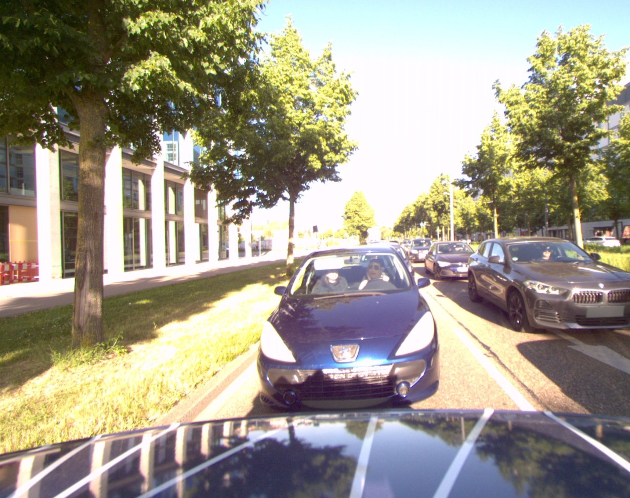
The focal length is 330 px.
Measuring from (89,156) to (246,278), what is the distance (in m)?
11.5

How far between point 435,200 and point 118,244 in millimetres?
32333

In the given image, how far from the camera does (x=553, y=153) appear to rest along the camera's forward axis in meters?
13.2

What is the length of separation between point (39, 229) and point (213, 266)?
31.3 ft

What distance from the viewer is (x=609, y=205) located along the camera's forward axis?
36.0 metres

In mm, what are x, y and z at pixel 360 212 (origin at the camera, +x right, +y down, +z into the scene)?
(7703, -5891, 53234)

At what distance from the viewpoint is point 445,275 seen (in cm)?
1099

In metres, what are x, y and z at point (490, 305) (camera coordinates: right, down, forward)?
(3.51, 1.12, 6.14)

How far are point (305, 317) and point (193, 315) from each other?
221 inches

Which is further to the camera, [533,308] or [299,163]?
[299,163]

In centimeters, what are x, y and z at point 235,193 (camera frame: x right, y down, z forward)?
(-295, -219, 1403)

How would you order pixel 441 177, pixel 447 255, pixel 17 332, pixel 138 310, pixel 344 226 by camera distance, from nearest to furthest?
pixel 17 332, pixel 138 310, pixel 447 255, pixel 441 177, pixel 344 226

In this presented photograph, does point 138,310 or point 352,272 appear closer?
point 352,272

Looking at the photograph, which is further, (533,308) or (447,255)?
(447,255)

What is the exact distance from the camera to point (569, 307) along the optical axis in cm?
399

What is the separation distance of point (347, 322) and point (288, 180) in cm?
1338

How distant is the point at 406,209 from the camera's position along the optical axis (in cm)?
7090

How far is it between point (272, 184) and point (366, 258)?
39.6 feet

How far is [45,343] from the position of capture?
683 cm

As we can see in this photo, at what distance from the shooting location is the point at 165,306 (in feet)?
32.3

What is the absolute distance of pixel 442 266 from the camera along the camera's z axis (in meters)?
11.3

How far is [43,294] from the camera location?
13677 mm

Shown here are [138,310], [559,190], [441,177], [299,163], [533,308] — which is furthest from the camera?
[441,177]
